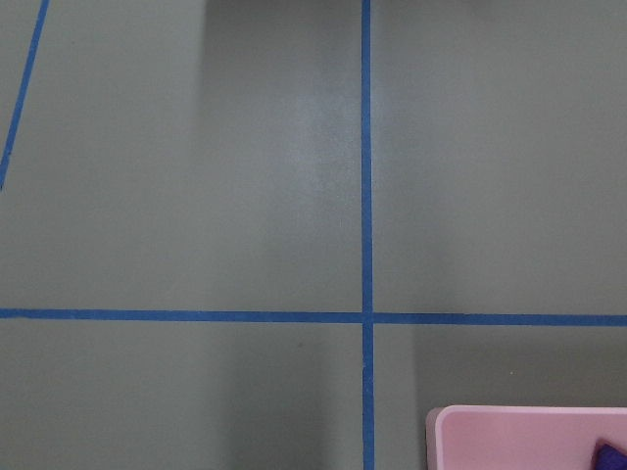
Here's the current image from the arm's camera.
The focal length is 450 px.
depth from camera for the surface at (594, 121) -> 46.4 cm.
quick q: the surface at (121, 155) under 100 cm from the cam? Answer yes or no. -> Yes.
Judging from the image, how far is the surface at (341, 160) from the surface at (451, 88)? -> 14.3 cm.
